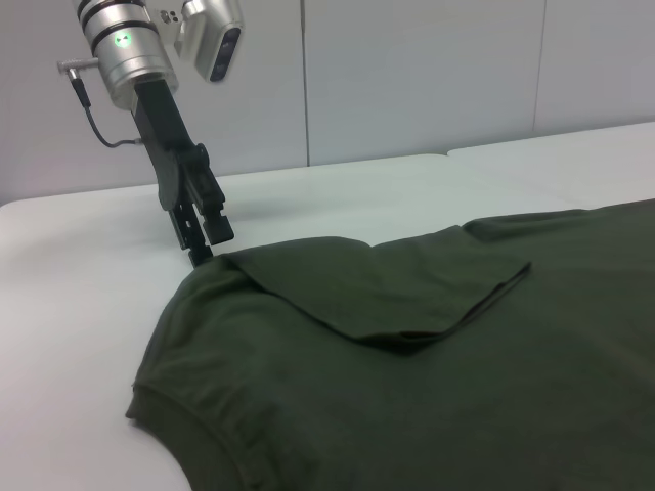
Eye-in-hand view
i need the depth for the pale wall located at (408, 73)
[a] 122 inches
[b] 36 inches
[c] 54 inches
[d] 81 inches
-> b
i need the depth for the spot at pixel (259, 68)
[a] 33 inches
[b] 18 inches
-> a
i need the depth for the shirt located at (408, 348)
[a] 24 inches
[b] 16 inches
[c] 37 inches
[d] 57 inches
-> b
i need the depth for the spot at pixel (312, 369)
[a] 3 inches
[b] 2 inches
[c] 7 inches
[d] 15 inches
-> d
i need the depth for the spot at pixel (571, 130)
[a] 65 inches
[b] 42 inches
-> b
